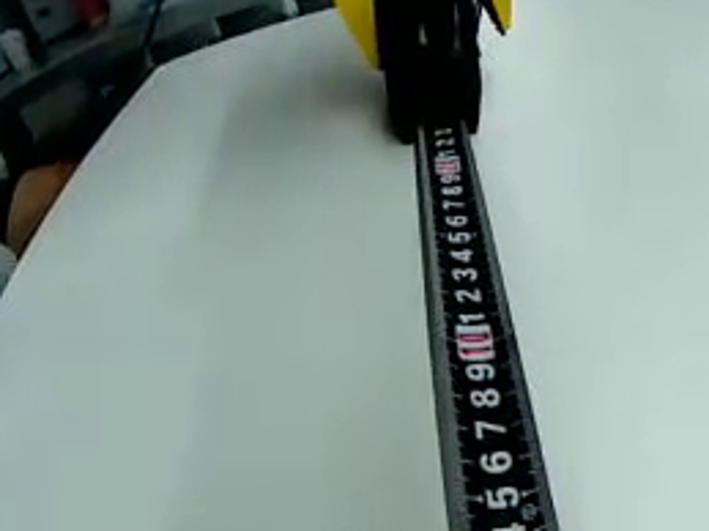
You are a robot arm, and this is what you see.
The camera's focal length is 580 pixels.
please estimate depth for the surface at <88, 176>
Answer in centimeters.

38.5 cm.

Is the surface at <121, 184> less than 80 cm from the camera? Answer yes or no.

Yes.

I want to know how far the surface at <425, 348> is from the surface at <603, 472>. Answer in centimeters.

7.0 cm.

